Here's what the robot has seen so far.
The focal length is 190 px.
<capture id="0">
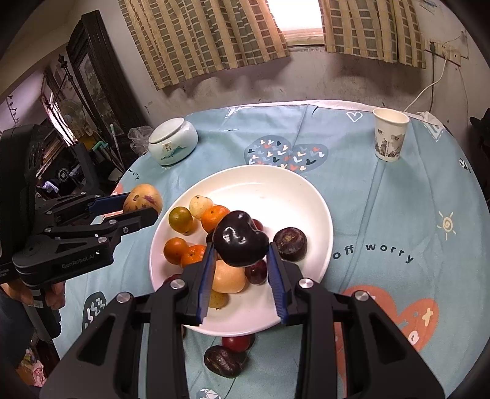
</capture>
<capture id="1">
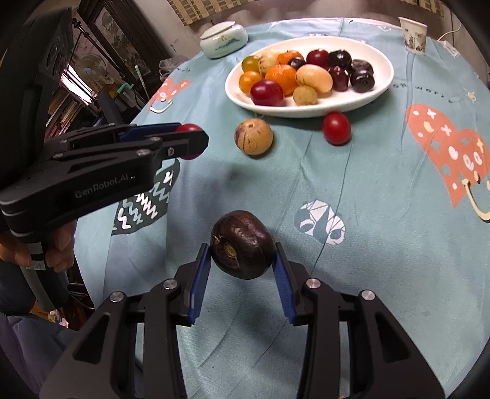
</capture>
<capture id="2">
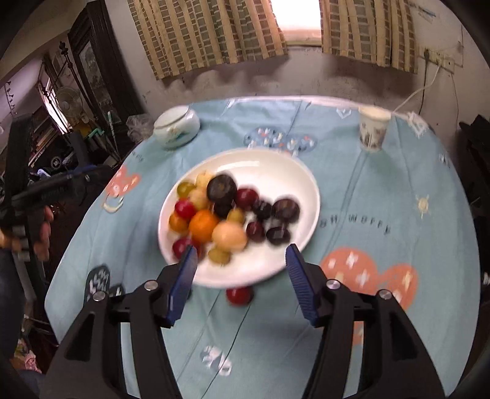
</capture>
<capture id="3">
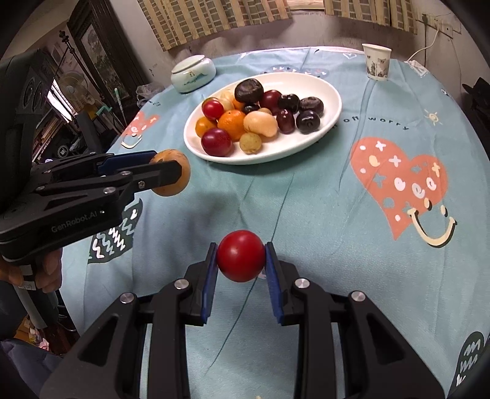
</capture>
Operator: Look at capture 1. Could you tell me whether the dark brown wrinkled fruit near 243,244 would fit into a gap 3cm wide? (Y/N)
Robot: N
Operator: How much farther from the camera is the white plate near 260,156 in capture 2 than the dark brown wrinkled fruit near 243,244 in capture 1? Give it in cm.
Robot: 23.6cm
